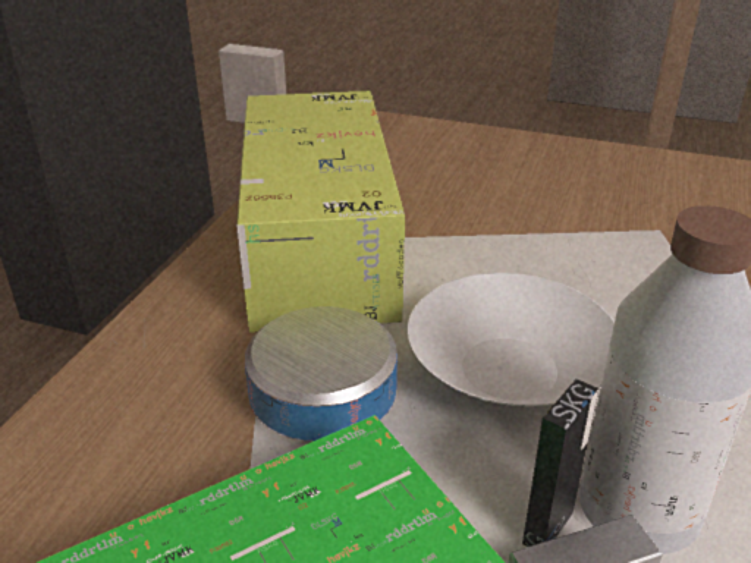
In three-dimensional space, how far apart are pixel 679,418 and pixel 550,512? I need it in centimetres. approximately 7 cm
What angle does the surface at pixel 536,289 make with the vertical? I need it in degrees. approximately 45°
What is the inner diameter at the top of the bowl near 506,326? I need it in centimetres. approximately 12 cm
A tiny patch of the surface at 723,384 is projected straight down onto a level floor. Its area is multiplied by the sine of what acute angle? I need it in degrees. approximately 0°
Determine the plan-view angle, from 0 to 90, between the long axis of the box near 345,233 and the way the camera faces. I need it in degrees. approximately 6°
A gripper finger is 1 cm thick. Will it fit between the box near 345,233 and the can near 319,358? yes
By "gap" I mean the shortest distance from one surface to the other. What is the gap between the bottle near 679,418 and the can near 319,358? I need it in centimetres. approximately 11 cm
